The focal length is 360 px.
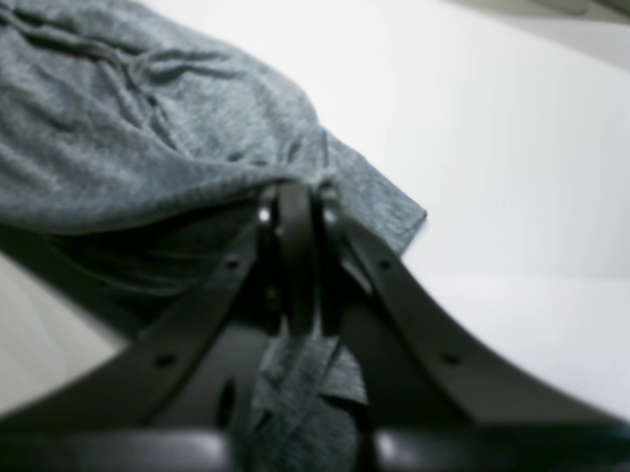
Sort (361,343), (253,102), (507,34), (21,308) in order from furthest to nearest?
1. (507,34)
2. (253,102)
3. (21,308)
4. (361,343)

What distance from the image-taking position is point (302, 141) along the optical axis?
0.282 metres

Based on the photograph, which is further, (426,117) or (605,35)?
(605,35)

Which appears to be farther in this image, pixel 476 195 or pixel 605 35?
pixel 605 35

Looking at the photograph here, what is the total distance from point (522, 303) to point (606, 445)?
0.253 m

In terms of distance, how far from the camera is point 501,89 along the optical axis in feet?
1.175

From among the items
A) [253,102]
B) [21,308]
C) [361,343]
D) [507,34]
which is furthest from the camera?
[507,34]

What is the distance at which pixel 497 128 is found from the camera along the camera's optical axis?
334 millimetres

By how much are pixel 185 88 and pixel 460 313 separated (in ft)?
0.880

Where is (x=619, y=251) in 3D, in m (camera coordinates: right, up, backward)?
(0.247, -0.013, -0.292)

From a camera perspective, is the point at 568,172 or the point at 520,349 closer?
the point at 520,349

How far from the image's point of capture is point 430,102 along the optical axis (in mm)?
335

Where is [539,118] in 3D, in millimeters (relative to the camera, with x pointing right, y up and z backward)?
(216, 113, -347)

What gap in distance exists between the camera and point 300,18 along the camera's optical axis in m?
0.363

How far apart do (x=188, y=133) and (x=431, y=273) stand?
200 mm

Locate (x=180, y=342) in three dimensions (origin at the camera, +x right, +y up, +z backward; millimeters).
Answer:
(-23, -19, -62)

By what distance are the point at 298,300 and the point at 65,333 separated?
18.2 cm

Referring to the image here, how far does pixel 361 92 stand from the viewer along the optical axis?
329 millimetres

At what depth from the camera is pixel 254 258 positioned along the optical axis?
8.9 centimetres

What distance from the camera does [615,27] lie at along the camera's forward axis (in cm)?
44.1

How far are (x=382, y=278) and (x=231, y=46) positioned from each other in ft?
0.986

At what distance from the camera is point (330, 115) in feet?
1.020

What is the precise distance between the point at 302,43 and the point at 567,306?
32.0 centimetres
